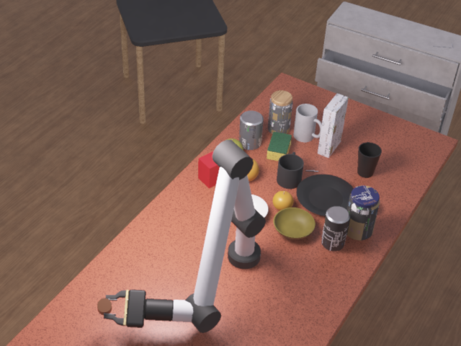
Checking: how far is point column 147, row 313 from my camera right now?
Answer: 6.4 ft
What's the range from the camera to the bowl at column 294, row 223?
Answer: 7.6 ft
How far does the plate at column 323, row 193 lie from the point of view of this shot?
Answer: 7.9 ft
